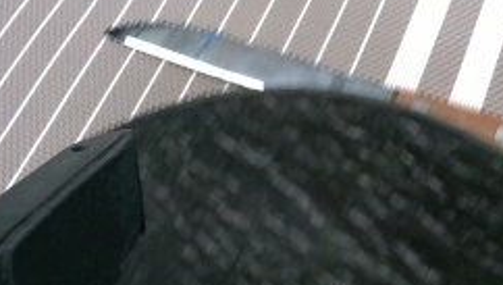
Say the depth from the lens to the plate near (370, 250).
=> ~0.125 metres
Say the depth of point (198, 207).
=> ~0.134 metres
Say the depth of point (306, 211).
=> ~0.130 metres
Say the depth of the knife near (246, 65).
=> ~0.159 metres
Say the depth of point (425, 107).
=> ~0.135 metres
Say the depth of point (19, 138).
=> ~0.166 metres
